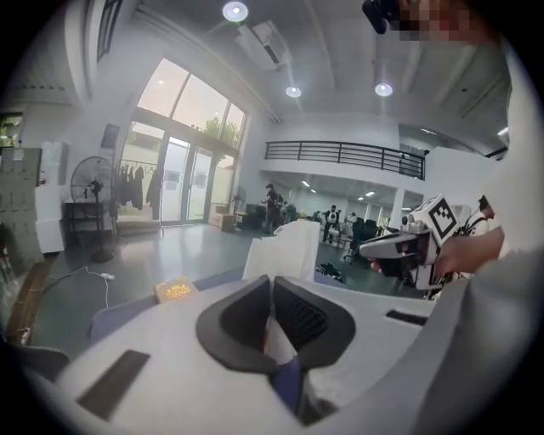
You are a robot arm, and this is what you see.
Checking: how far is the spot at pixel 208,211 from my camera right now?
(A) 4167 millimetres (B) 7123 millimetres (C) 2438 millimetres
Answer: A
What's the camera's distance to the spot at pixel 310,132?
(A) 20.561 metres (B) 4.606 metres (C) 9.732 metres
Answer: B
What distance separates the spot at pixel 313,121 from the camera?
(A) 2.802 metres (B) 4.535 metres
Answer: B
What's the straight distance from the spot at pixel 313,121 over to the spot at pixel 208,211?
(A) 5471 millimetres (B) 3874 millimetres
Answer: A
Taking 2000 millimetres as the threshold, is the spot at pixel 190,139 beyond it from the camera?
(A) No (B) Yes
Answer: B
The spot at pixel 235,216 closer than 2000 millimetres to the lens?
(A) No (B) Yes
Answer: A
